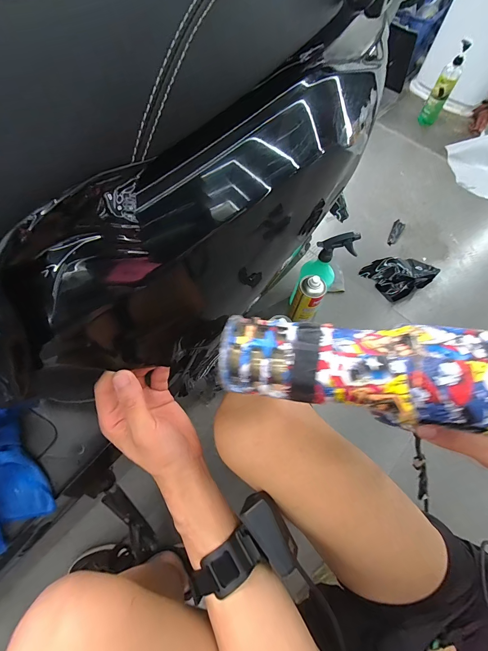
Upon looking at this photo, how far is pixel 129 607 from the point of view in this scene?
246 millimetres

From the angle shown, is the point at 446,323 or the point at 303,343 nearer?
the point at 303,343

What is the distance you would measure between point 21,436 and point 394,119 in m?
1.869

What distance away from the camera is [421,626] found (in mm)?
350

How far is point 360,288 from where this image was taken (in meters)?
1.022

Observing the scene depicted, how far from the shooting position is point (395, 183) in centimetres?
123.3

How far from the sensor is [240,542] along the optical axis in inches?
11.94

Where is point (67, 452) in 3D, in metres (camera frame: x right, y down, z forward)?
(-0.246, 0.177, 0.432)

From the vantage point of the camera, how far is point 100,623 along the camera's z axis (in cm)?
22.9

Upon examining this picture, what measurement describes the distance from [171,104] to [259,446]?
0.947 feet

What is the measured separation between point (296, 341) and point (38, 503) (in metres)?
0.435

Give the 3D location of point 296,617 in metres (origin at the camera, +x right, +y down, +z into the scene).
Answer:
(0.049, 0.276, 0.292)

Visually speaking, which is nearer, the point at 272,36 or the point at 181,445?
the point at 272,36

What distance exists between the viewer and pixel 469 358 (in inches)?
7.33

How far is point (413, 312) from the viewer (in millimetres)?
1014

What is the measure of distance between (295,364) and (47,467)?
16.06 inches

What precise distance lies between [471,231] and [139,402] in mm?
1387

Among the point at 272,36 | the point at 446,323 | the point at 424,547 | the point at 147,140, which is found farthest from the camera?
the point at 446,323

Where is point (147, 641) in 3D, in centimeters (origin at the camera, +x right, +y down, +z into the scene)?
(-7.4, 24.4, 23.9)

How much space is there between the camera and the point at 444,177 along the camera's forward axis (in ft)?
4.284

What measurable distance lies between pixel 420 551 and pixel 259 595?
195 mm

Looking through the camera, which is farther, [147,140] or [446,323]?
[446,323]

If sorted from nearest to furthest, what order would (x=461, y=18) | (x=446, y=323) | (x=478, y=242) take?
(x=446, y=323) < (x=478, y=242) < (x=461, y=18)
